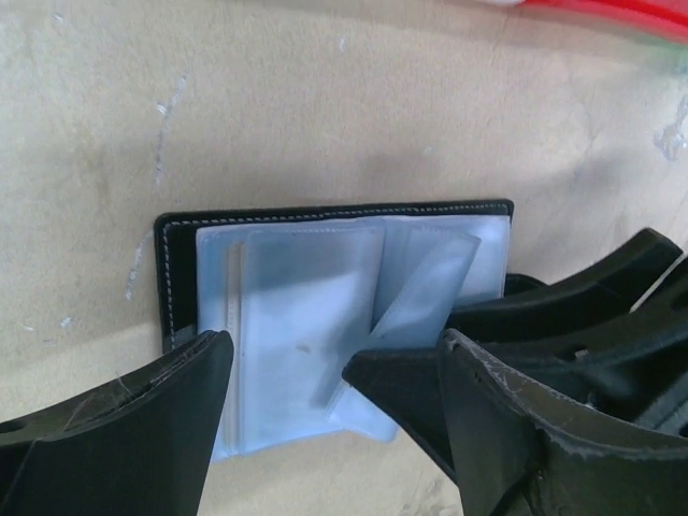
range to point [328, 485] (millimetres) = 232
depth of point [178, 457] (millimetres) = 104
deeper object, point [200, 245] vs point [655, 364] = point [200, 245]
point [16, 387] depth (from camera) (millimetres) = 147
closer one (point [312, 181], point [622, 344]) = point [622, 344]
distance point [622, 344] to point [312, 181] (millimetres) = 113
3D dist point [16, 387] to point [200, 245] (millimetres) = 73
